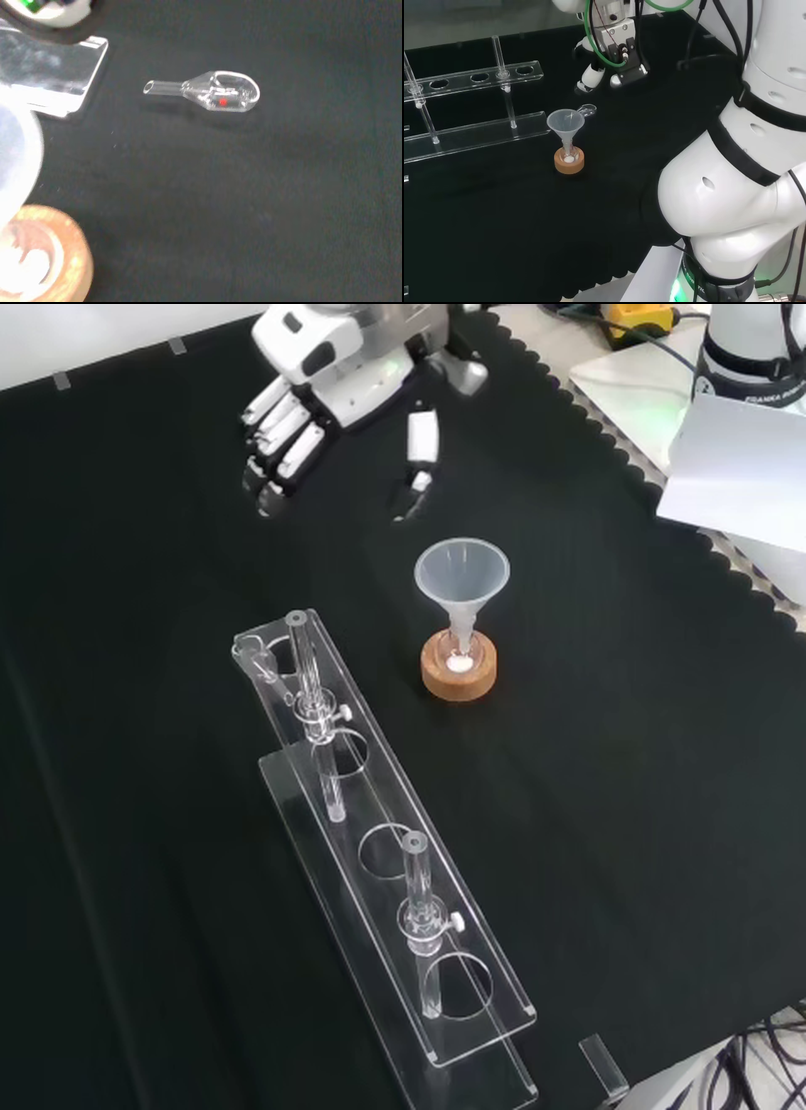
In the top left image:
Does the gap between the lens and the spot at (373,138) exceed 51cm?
No.

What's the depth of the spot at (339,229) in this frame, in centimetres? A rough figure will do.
Estimated at 31cm.

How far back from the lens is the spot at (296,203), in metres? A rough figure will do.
0.32m, roughly.

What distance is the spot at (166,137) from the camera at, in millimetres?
I'd say 341mm.

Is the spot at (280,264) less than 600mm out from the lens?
Yes.

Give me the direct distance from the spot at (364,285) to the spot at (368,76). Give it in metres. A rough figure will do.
roughly 0.23m

